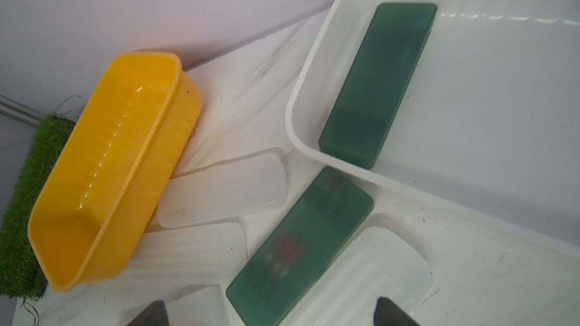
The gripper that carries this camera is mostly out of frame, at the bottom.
**What two moves in the plane normal to the approach direction would put the TCP in line with the green case at (x=361, y=116), in mm? Format: JSON Positive means left and down.**
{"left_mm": -106, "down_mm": -42}

**How far forward, along the gripper's axis, is the green case at (x=361, y=116) from the tips of the jaws, in mm? Format: JSON**
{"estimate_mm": 199}

